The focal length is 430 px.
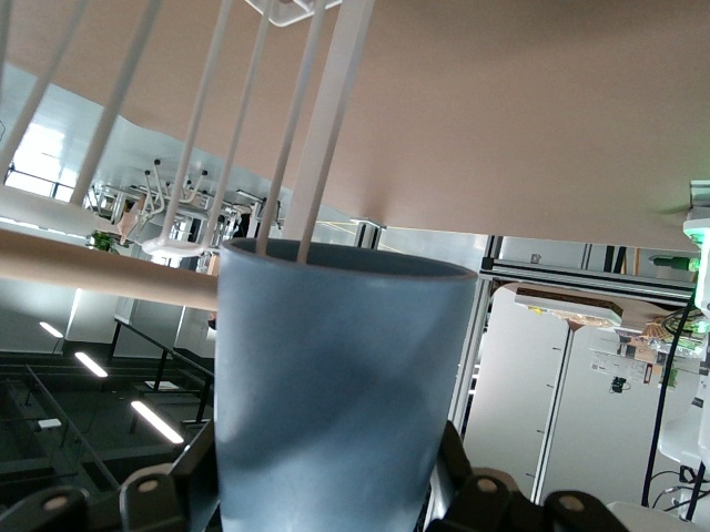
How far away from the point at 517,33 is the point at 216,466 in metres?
0.243

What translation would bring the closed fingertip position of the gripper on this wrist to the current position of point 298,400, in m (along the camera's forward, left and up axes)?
(-0.066, 0.003, 0.032)

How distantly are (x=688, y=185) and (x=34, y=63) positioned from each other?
2.029 ft

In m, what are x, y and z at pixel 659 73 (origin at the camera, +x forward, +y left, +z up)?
(0.231, -0.163, 0.107)

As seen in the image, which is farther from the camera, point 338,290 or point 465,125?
point 465,125

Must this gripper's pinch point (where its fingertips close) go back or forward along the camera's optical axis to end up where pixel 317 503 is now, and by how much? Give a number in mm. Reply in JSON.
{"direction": "back", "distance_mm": 61}

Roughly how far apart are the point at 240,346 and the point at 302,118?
0.350 metres

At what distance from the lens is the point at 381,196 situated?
651 millimetres

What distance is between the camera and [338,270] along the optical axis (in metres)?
0.090

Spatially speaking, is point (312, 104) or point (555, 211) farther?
point (555, 211)

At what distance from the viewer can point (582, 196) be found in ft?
1.479

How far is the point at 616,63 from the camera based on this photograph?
0.231 m

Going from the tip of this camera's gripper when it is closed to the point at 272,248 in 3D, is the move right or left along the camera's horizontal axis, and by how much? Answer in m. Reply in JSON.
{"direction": "left", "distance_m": 0.019}

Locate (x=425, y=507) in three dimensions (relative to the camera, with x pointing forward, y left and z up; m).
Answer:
(0.137, -0.021, -0.076)

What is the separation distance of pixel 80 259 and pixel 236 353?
6.6 cm

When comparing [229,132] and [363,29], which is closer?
[363,29]

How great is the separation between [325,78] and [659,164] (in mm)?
286

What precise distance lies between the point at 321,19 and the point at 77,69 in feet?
1.209

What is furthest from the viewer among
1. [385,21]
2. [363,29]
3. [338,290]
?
[385,21]

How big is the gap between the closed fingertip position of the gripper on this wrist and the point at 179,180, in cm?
13.6

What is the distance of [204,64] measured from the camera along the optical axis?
34.0 cm

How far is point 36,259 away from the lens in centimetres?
12.2

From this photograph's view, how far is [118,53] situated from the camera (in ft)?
1.163

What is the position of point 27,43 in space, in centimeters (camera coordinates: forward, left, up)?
(37.7, 29.2, 20.1)

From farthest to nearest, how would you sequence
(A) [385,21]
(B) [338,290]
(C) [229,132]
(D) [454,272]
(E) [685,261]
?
1. (C) [229,132]
2. (E) [685,261]
3. (A) [385,21]
4. (D) [454,272]
5. (B) [338,290]

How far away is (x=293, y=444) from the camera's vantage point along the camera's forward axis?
10.1 centimetres

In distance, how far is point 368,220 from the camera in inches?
33.94
